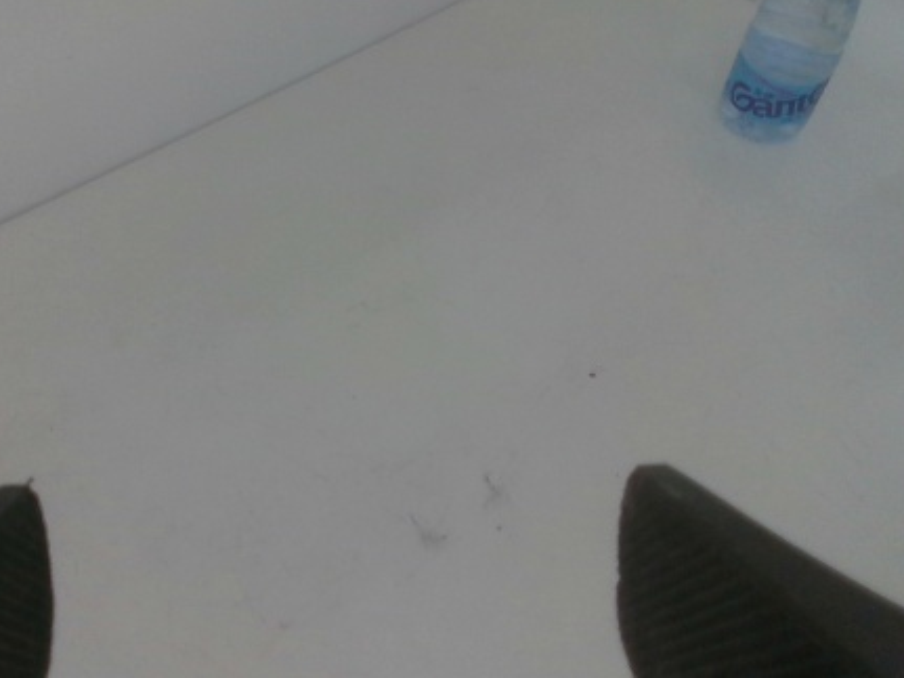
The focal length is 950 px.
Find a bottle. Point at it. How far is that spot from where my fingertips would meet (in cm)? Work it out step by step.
Where the fingertips would meet: at (342, 534), depth ≈ 11.9 cm
Bottle: at (798, 30), depth ≈ 63.6 cm
Forward = object depth - fingertip depth = 63.6 - 11.9 = 51.7 cm
Right of the fingertips ≈ 32.0 cm
Down from the fingertips ≈ -21.2 cm
Straight-line distance = √(forward² + right² + down²) = √(51.7² + 32.0² + (-21.2)²) = 64.4 cm
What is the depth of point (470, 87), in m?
0.77
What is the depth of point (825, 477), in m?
0.56
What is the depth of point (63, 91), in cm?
65.8
